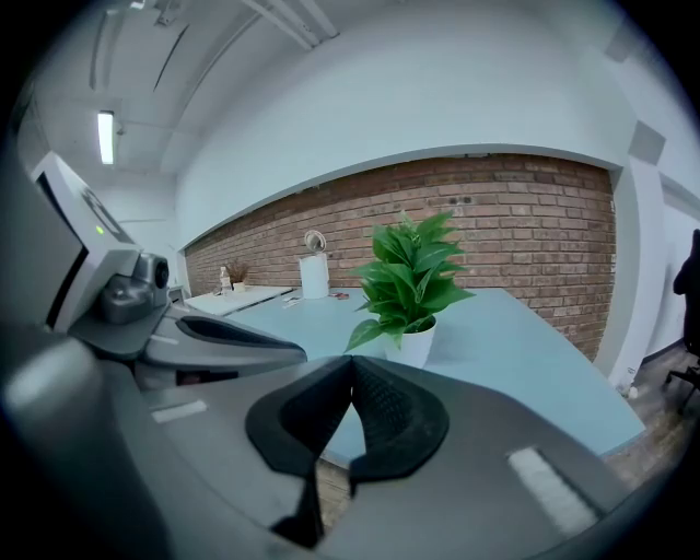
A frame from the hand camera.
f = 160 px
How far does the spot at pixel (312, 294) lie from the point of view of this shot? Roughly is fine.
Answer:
81 cm.
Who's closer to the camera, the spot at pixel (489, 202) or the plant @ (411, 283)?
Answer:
The plant @ (411, 283).
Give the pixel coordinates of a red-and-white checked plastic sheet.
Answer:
Not in view.
